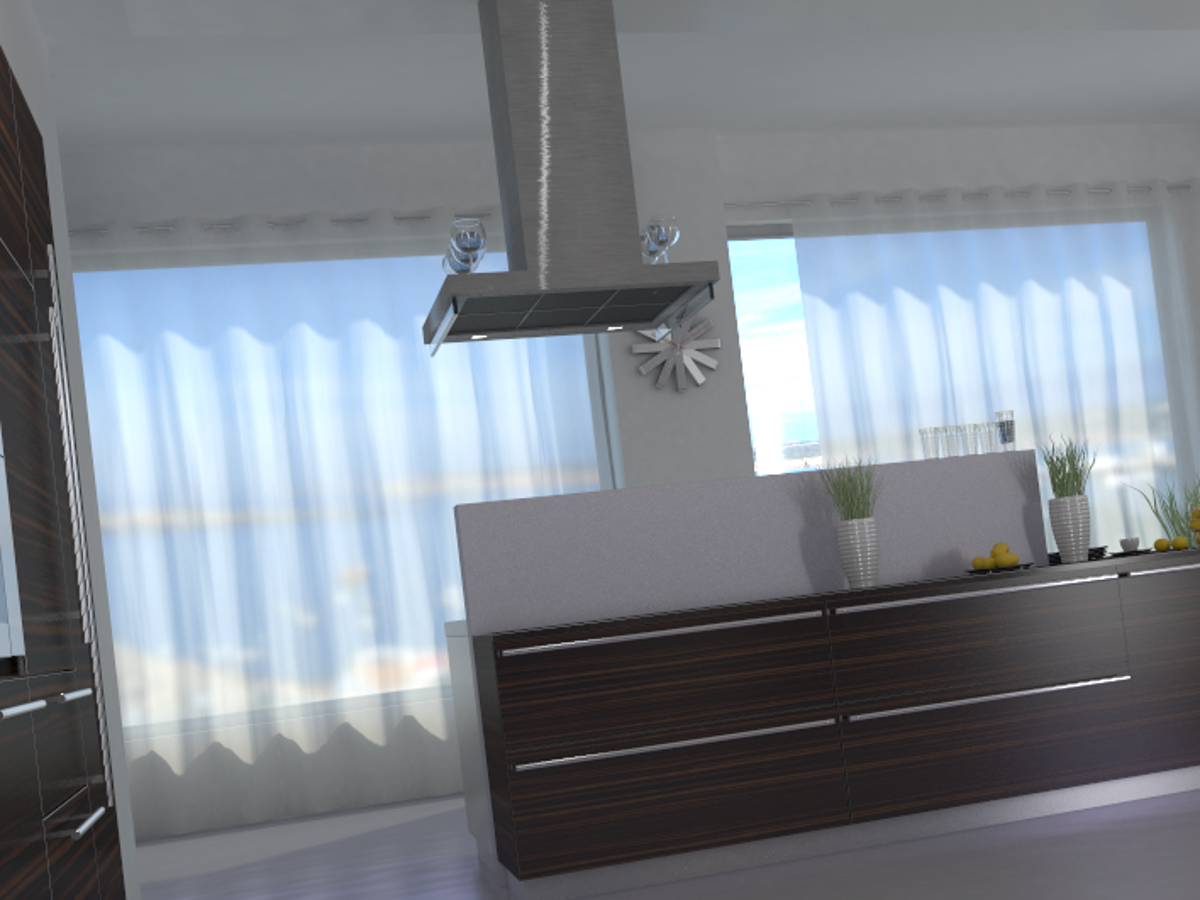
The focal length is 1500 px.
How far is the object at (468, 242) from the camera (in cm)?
537.9
